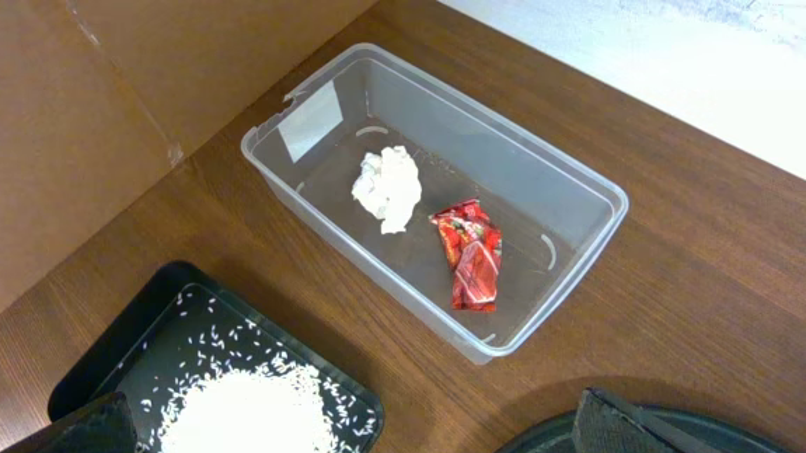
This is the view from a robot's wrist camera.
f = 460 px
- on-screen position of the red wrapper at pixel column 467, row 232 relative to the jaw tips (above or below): above
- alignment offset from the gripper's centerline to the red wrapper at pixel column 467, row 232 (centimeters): right 10 / down 10
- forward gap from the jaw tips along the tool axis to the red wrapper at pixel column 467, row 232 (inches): 13
